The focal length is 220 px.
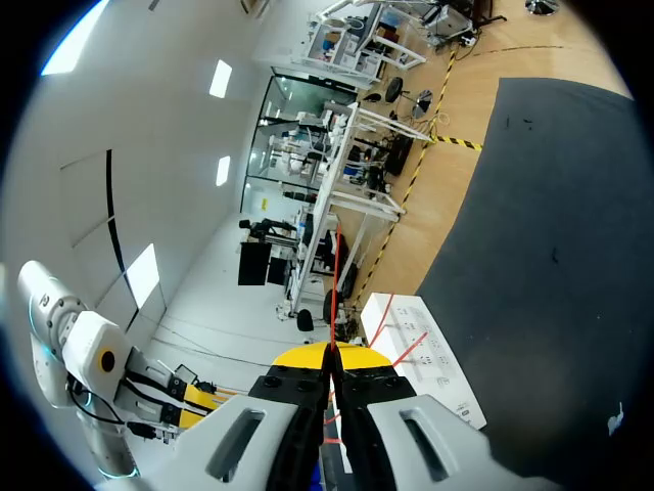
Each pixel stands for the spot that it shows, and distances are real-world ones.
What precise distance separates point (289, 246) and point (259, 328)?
1.336 m

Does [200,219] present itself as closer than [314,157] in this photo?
No

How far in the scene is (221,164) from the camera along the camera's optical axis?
12.277 ft

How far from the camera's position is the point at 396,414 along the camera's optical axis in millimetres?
45

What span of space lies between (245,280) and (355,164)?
2071 millimetres

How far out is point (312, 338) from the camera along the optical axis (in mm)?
2996

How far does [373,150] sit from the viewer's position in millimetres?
2628

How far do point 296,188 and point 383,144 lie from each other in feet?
10.078

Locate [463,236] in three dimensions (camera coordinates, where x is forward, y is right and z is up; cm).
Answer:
(30.8, 21.5, 2.2)

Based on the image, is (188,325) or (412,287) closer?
(412,287)

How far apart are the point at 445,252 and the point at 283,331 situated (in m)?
3.014

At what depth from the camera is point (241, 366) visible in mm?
2232

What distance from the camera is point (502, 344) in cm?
19.5

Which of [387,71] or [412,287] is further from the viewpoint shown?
[387,71]

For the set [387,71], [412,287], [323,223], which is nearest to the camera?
[412,287]

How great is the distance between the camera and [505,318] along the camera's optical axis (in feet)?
0.665

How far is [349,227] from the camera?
3363mm

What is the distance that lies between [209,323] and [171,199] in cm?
183.5

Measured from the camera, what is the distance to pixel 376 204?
1815 millimetres

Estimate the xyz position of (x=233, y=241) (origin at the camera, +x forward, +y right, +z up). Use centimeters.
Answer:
(457.5, -226.7, 19.2)

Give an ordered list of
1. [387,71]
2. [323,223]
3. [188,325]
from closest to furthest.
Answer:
[323,223], [188,325], [387,71]

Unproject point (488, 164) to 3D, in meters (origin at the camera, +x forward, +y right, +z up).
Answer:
(0.258, 0.251, 0.138)

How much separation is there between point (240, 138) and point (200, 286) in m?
3.414
